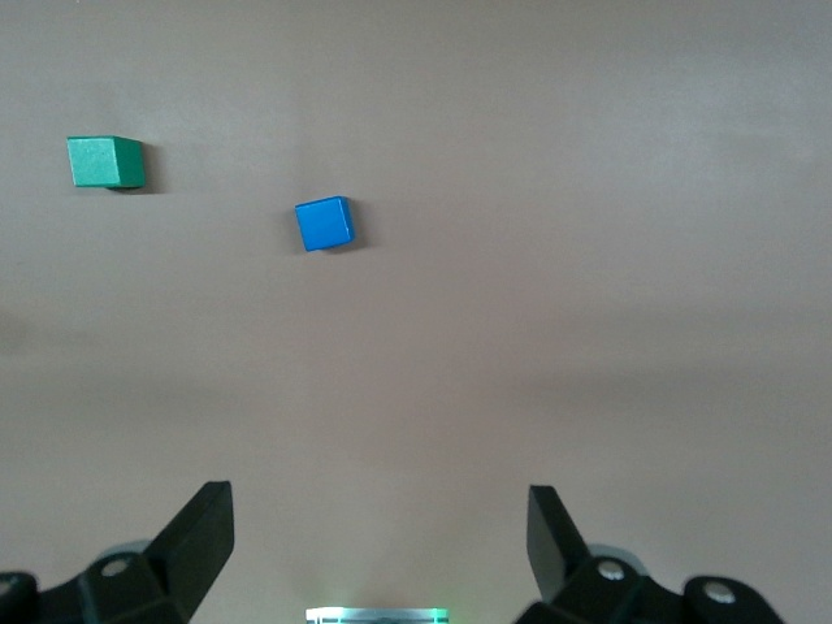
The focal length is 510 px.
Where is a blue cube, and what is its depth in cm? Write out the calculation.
Location: (325, 222)
Edges: (299, 229), (352, 218)
Size in the image = sqrt((352 - 299)^2 + (229 - 218)^2) = 54 px
Real size ≈ 5.6 cm
Depth = focal length * real size / size in the image = 510 * 5.6 / 54 = 52.9 cm
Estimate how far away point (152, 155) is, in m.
0.553
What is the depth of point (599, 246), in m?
0.579
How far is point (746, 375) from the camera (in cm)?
61.4
